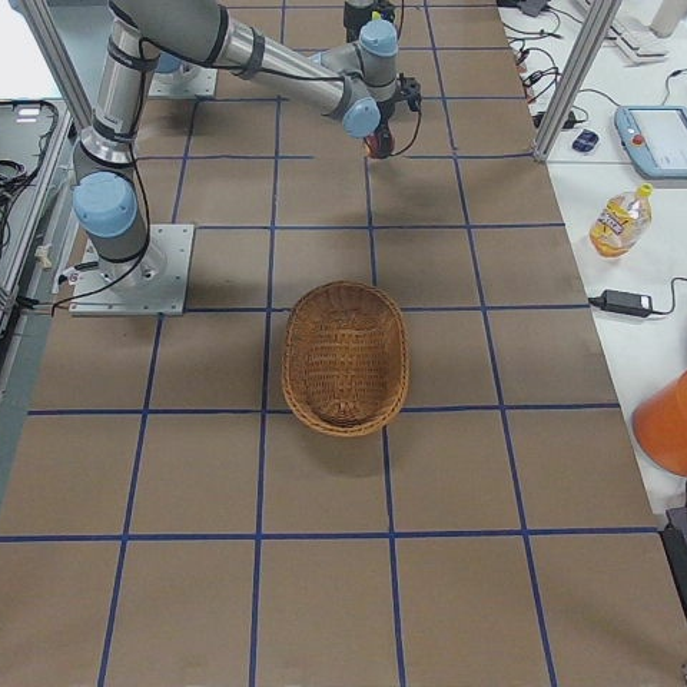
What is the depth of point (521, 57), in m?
1.685
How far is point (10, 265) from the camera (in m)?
2.060
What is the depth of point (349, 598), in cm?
89.3
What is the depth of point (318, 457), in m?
1.015
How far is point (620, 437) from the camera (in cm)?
102.8
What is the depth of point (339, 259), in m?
1.251
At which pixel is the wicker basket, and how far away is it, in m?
(347, 361), 1.092 m
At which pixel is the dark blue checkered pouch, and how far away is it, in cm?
(586, 140), 152.0 cm
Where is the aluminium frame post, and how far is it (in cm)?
(566, 105), 126.2 cm
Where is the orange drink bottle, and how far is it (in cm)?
(624, 218), 125.2 cm
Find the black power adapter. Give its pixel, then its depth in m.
(636, 304), 1.247 m
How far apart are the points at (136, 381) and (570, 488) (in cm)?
87.7
